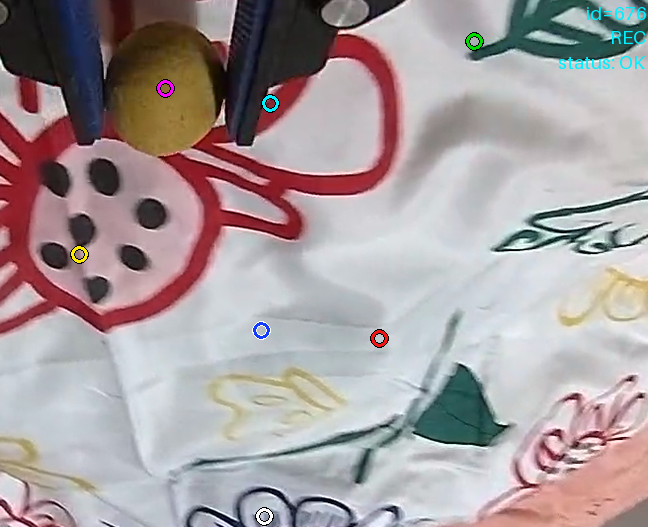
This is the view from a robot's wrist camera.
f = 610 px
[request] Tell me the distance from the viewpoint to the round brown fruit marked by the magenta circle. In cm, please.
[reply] 10.9 cm
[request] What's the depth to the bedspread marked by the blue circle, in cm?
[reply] 24.5 cm
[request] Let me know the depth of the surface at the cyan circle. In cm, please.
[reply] 16.4 cm
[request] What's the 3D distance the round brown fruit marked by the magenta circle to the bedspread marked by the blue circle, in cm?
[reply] 14.9 cm
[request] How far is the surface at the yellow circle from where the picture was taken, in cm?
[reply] 19.8 cm
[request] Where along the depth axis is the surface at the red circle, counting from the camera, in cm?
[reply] 25.1 cm
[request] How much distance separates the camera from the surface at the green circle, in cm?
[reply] 16.2 cm
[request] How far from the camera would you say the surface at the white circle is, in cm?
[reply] 43.9 cm
